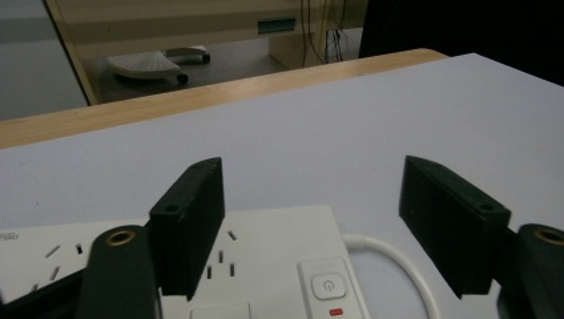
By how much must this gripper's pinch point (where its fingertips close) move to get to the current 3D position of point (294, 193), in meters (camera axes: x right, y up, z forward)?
(0.001, -0.021, 0.133)

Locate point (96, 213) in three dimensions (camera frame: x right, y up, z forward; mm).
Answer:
(-142, -41, 218)

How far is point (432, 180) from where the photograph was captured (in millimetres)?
84

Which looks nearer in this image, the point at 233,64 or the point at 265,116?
the point at 265,116

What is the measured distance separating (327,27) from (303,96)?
1.38 metres

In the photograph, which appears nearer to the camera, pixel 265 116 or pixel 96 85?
pixel 265 116

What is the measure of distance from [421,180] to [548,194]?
269mm

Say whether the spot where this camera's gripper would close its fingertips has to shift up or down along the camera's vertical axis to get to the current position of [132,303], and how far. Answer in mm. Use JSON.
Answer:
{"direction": "down", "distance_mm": 17}

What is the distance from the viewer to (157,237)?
0.227 feet

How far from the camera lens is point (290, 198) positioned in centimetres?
24.2

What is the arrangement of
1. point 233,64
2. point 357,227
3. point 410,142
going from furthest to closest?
point 233,64, point 410,142, point 357,227

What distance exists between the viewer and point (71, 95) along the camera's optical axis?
118.1 cm

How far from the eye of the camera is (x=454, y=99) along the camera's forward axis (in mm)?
402

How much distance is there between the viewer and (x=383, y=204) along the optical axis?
243 mm

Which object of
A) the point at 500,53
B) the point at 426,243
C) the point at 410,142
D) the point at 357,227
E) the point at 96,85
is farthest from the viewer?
the point at 96,85

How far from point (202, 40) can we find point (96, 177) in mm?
1235

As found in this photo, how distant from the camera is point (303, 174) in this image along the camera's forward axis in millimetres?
266

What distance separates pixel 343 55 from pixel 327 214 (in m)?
1.78

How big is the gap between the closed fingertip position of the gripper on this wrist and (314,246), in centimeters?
8.1

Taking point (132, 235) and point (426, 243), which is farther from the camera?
point (426, 243)

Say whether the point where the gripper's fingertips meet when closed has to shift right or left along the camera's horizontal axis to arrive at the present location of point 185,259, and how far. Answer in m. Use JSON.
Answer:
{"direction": "left", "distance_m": 0.033}

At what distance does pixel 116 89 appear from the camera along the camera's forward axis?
1.56 m

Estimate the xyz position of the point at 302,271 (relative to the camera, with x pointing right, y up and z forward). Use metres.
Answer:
(0.012, -0.064, 0.164)

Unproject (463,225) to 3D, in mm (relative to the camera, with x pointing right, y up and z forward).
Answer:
(45, -16, 71)

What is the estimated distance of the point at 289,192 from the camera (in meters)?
0.25

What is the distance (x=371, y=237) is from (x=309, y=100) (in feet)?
0.69

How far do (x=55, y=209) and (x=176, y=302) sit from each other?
0.14m
